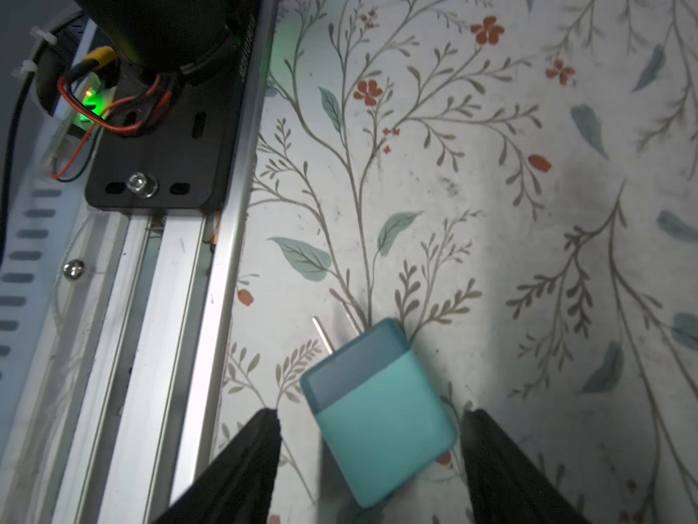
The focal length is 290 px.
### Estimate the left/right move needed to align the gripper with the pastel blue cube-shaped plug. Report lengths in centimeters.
0.3 cm right, more or less.

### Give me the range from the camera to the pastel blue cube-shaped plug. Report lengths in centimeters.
About 9.8 cm.

